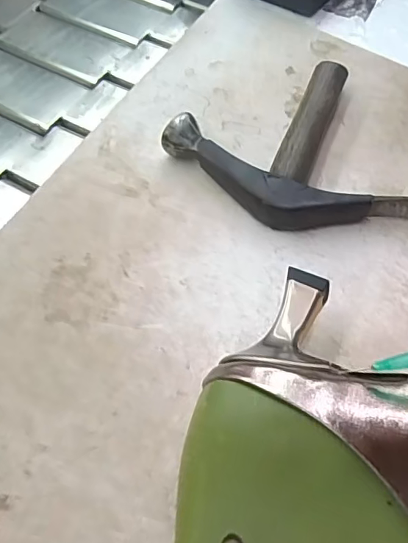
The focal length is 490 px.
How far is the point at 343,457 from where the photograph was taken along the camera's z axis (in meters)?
0.190

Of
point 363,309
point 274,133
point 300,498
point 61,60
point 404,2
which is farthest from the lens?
point 61,60

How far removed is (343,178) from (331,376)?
0.485ft

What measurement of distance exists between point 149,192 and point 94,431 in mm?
137

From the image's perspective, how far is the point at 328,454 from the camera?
19.1 centimetres

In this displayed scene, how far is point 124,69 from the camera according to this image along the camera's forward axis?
0.438 metres

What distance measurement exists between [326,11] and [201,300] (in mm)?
276

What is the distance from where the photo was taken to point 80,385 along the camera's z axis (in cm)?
26.4

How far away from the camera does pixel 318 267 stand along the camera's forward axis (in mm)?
281

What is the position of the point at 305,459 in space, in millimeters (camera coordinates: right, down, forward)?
(38, 67, 193)

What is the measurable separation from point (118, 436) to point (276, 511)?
0.298ft

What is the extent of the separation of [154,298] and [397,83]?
23.8 centimetres

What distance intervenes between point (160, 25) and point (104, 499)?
0.410 metres

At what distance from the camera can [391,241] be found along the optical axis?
28.6 cm

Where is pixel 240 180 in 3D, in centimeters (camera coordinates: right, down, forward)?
(2.2, -5.4, 28.4)

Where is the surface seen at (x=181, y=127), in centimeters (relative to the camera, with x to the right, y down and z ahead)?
(-1.4, -9.1, 29.8)

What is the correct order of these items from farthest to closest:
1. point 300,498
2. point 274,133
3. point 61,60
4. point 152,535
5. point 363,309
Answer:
point 61,60 > point 274,133 > point 363,309 > point 152,535 > point 300,498

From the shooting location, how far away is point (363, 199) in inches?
10.85

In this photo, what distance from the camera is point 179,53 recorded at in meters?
0.366

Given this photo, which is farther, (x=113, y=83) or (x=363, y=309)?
(x=113, y=83)

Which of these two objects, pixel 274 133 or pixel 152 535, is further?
pixel 274 133

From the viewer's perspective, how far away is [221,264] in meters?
0.288

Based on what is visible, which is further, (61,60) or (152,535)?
(61,60)
